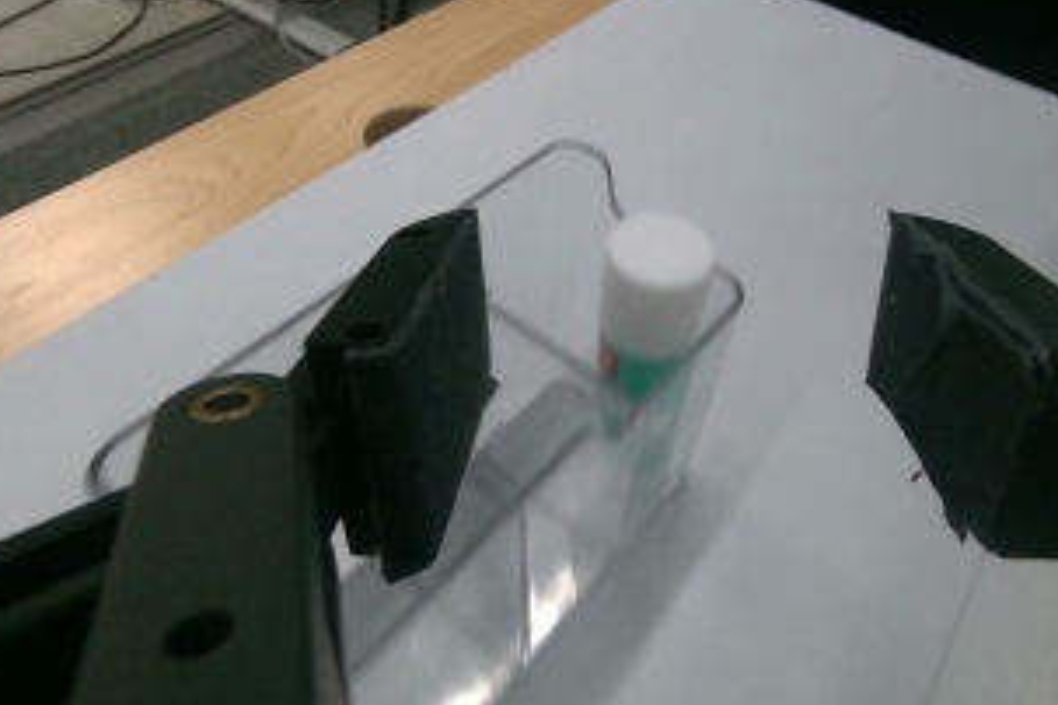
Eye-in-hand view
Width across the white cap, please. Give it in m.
0.025 meters
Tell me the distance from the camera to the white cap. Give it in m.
0.185 meters
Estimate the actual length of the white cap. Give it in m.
0.035 meters
